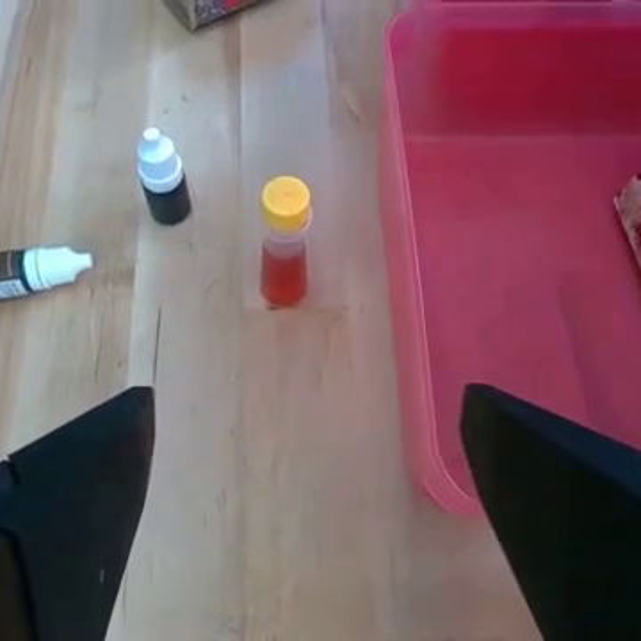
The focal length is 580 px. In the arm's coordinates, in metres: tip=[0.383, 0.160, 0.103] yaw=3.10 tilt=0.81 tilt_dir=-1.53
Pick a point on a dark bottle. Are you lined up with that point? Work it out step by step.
Dark bottle: at (164, 177)
Where the gripper would land, going straight down: (325, 501)
Gap right in the picture ≈ -0.058 m
Gap up in the picture ≈ 0.119 m
Picture right, in the arm's axes = (cos(yaw), sin(yaw)) = (cos(3.10), sin(3.10)) = (-0.999, 0.042)
Picture up, in the arm's axes = (-sin(yaw), cos(yaw)) = (-0.042, -0.999)
Move = gap right · picture right + gap up · picture up = -0.058 · (-0.999, 0.042) + 0.119 · (-0.042, -0.999) = (0.053, -0.121) m
New position = tip + move = (0.383, 0.160) + (0.053, -0.121) = (0.436, 0.039) m
Distance to move = √(0.053² + (-0.121)²) = 0.132 m
Lined up (within 0.02 m)? 0.132 ≥ 0.02, so no
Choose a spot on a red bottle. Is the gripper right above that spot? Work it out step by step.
Red bottle: at (285, 241)
Where the gripper would land, going straight down: (325, 501)
Gap right in the picture ≈ -0.010 m
Gap up in the picture ≈ 0.079 m
Picture right, in the arm's axes = (cos(yaw), sin(yaw)) = (cos(3.10), sin(3.10)) = (-0.999, 0.042)
Picture up, in the arm's axes = (-sin(yaw), cos(yaw)) = (-0.042, -0.999)
Move = gap right · picture right + gap up · picture up = -0.010 · (-0.999, 0.042) + 0.079 · (-0.042, -0.999) = (0.007, -0.079) m
New position = tip + move = (0.383, 0.160) + (0.007, -0.079) = (0.390, 0.081) m
Distance to move = √(0.007² + (-0.079)²) = 0.079 m
Lined up (within 0.02 m)? 0.079 ≥ 0.02, so no
